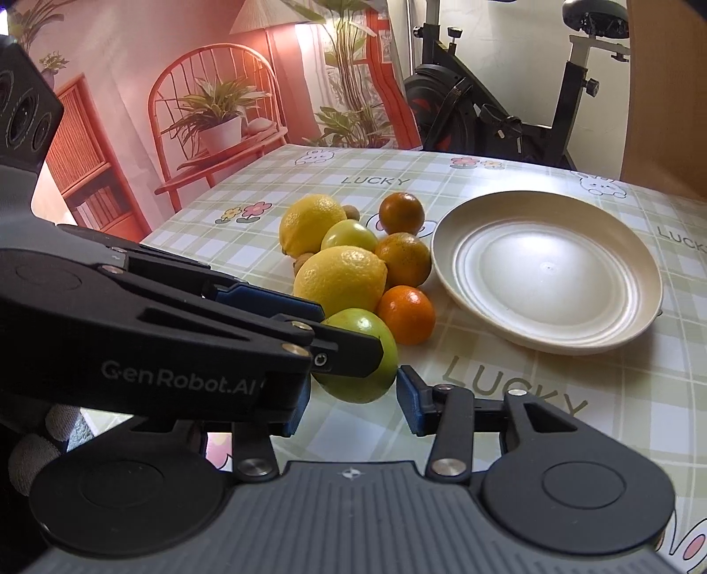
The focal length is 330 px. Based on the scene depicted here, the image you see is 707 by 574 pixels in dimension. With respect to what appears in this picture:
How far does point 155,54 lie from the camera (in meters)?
0.589

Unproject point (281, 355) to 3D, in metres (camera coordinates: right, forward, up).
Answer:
(-0.015, 0.067, -0.013)

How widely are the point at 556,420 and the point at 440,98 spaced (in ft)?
4.167

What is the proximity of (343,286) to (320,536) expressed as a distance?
0.169 metres

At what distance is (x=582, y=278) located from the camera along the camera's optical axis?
0.215m

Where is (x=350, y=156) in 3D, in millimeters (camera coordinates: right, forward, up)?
(-2, 511, 223)

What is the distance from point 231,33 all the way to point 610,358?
1058mm

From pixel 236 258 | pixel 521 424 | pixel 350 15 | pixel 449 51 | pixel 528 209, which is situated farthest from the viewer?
pixel 449 51

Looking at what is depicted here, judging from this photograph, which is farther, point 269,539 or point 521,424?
point 521,424

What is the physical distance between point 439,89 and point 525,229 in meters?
1.032

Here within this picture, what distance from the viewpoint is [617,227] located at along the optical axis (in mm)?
222

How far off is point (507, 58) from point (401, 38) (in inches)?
19.51

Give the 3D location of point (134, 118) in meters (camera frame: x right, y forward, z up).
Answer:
(-0.581, 0.653, 0.467)

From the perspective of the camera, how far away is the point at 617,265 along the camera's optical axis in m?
0.211

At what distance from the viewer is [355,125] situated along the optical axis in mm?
1078

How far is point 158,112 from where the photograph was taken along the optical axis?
686mm

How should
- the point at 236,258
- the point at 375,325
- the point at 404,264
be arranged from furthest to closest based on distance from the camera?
1. the point at 236,258
2. the point at 404,264
3. the point at 375,325

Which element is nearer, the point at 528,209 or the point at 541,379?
the point at 541,379

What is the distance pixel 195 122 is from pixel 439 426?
3.189 ft

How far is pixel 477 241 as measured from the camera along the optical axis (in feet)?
0.886

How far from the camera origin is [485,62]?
1.054 m

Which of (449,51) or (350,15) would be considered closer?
(350,15)

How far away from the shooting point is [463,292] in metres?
0.227
